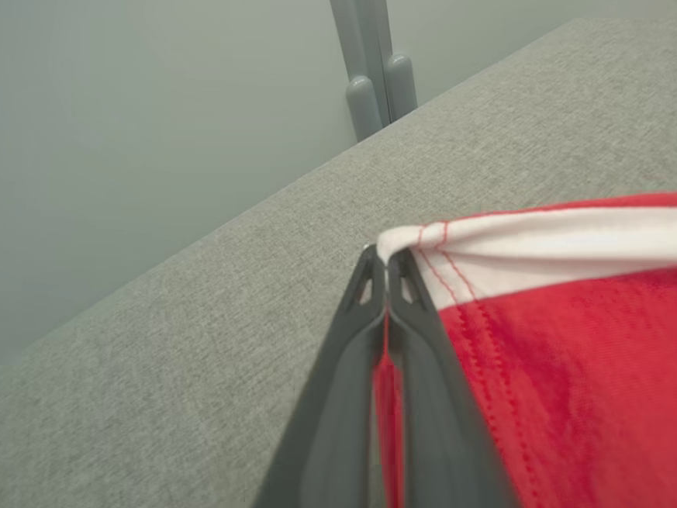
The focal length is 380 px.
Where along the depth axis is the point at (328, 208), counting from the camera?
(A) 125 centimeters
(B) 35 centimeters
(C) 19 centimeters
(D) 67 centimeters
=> C
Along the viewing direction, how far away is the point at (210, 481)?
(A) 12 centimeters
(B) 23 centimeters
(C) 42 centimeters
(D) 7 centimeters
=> A
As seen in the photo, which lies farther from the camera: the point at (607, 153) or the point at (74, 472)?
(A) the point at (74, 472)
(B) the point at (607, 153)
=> B
